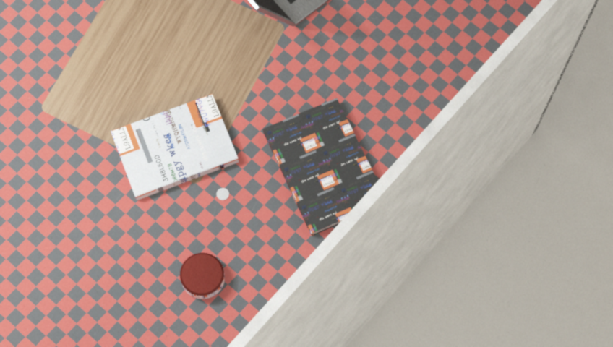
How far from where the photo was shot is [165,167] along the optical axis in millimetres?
2522

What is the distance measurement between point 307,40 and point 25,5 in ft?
1.95

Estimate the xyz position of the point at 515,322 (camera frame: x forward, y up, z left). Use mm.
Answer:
(3229, -377, -529)

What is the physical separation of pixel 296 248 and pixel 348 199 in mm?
139

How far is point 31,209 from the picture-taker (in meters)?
2.52

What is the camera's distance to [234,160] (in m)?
2.53

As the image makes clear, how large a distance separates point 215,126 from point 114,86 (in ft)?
0.76

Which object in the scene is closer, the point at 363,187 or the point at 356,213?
the point at 356,213

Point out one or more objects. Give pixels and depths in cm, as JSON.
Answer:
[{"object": "book", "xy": [321, 164], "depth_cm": 252.7}]

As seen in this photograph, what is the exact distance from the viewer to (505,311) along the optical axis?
3.24m

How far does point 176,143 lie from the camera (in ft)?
8.32

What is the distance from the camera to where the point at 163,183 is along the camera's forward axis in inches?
98.84

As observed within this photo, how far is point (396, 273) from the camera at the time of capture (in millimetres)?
3029

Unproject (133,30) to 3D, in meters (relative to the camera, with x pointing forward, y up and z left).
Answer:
(2.643, 0.297, 0.358)

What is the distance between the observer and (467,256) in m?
3.29

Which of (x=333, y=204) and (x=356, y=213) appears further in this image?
(x=333, y=204)

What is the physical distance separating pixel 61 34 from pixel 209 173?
437mm
